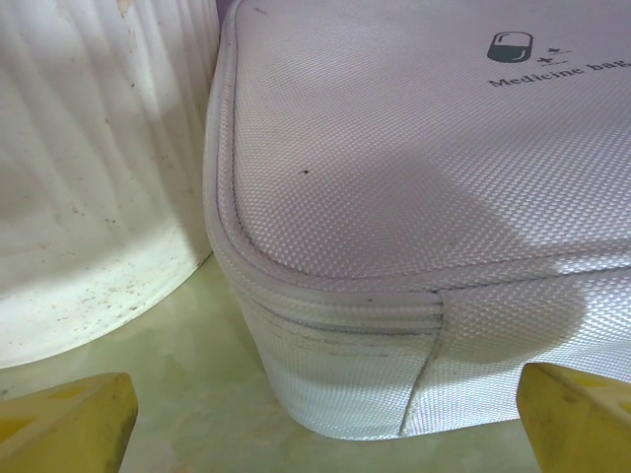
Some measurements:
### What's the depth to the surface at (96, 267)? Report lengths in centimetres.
15.1 cm

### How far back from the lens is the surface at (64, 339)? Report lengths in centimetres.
16.5 cm

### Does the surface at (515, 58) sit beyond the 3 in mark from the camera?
yes

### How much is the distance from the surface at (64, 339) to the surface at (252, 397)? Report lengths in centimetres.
8.7 cm

